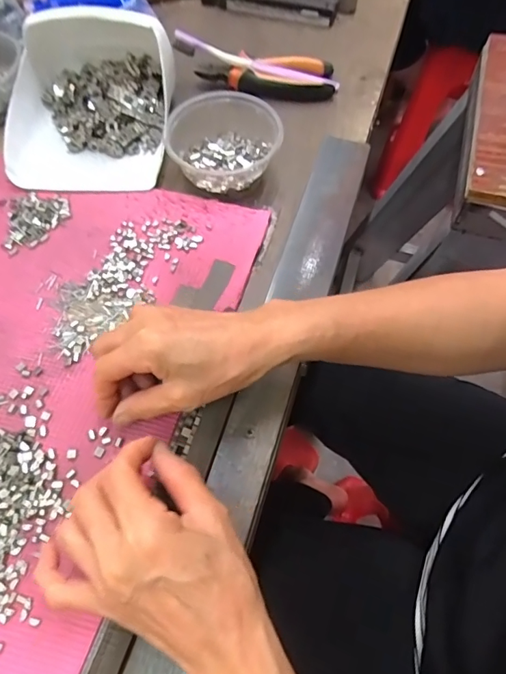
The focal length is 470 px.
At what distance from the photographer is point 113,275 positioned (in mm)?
399

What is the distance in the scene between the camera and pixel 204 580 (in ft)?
0.769

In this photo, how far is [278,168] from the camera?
1.533 ft

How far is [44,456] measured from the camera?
0.329 meters

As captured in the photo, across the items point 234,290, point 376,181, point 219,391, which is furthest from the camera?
point 376,181

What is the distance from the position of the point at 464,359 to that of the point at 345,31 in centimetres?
46.2

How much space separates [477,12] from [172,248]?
1.006 meters

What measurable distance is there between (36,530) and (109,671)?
3.84 inches

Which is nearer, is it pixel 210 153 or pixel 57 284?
pixel 57 284

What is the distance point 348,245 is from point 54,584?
1.001 meters

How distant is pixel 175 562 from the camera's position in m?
0.231

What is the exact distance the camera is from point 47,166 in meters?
0.462

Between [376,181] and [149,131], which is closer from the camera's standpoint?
[149,131]

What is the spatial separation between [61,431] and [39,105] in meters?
0.355

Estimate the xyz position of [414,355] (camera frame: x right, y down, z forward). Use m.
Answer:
(0.114, 0.013, 0.331)

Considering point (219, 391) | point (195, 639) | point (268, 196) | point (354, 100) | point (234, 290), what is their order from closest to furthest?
point (195, 639), point (219, 391), point (234, 290), point (268, 196), point (354, 100)

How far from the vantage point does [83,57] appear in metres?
0.505

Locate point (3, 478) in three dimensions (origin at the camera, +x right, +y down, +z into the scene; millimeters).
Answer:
(-172, 98, 320)

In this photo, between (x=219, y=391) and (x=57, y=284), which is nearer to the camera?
(x=219, y=391)

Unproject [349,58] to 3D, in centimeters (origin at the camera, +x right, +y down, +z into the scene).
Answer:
(11.5, -33.3, 55.6)

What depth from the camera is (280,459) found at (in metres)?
1.001

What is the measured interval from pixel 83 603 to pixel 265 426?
162 millimetres

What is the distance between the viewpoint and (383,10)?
599mm
